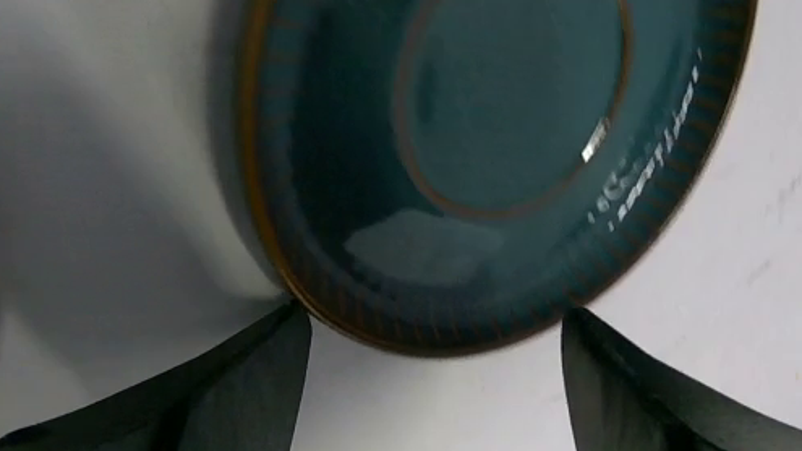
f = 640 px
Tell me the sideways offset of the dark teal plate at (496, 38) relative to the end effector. 14 millimeters right or so.
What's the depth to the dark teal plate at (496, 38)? Estimated at 142 millimeters.
